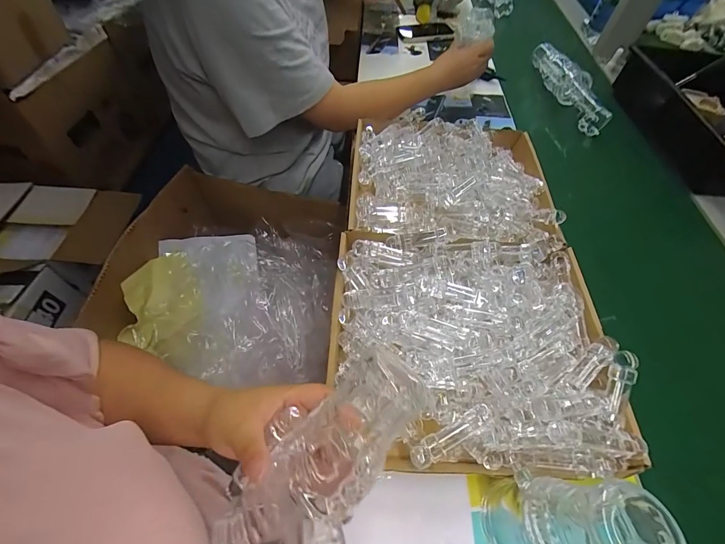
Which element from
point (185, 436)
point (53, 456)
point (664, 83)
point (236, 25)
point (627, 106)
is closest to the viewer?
point (53, 456)

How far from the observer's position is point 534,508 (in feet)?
0.875

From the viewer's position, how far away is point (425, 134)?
598 mm

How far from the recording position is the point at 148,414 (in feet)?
1.048

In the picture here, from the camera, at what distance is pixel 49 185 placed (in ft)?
4.191

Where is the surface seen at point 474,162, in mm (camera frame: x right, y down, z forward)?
(176, -173, 551)

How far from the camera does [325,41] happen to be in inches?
29.19

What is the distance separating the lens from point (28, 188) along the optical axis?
127.3 centimetres

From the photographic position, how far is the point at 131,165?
4.931ft

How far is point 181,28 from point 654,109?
0.966 metres

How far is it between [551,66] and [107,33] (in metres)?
1.655

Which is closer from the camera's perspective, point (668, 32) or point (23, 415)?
point (23, 415)

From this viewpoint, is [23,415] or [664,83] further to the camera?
[664,83]

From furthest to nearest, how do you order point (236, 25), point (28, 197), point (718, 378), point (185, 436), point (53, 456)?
point (28, 197) → point (236, 25) → point (718, 378) → point (185, 436) → point (53, 456)

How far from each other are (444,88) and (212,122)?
479mm

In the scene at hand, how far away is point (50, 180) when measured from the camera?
1.272 metres

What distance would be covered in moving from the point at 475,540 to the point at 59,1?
216.4 cm

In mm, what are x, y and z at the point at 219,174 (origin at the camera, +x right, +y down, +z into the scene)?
(-324, -221, 793)

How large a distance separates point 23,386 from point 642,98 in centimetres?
114.2

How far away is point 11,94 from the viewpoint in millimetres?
1063

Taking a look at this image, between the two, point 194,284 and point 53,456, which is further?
point 194,284

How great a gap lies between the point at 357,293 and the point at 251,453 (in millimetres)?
218

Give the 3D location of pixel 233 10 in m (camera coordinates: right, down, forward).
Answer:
(-0.212, -0.431, 0.575)
